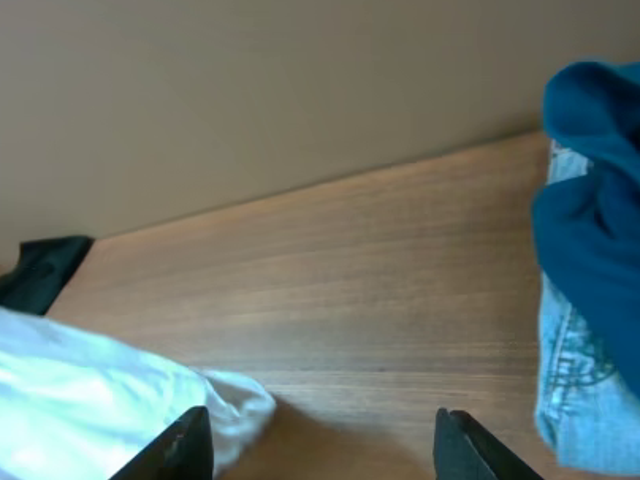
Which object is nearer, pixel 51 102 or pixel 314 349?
pixel 314 349

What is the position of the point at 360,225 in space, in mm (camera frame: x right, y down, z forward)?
(42, -15, 530)

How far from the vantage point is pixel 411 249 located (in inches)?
18.77

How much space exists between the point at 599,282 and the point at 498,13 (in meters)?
0.23

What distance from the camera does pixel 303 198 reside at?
23.88 inches

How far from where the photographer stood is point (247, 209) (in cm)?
65.5

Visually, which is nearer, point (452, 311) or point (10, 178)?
point (452, 311)

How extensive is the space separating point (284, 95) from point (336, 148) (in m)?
0.09

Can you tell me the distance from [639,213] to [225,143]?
423mm

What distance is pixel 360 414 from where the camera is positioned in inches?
16.13

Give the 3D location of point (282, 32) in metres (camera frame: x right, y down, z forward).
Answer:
(-0.030, -0.173, 0.430)

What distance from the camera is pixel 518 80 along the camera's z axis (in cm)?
43.3

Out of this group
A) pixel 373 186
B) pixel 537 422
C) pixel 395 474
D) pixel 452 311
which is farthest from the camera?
pixel 373 186

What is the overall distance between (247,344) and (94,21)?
0.33m

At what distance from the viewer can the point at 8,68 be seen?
52.2 centimetres

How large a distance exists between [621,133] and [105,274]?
2.249ft

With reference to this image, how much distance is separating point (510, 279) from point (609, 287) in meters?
0.14

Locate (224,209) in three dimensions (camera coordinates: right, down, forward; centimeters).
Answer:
(-12.5, -4.0, 68.4)

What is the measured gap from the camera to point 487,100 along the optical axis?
458 mm

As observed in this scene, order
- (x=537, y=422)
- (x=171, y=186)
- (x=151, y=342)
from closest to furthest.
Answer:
(x=537, y=422) < (x=151, y=342) < (x=171, y=186)

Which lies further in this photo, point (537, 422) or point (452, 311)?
point (452, 311)

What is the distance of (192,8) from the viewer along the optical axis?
425 millimetres

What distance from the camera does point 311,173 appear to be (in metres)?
0.59
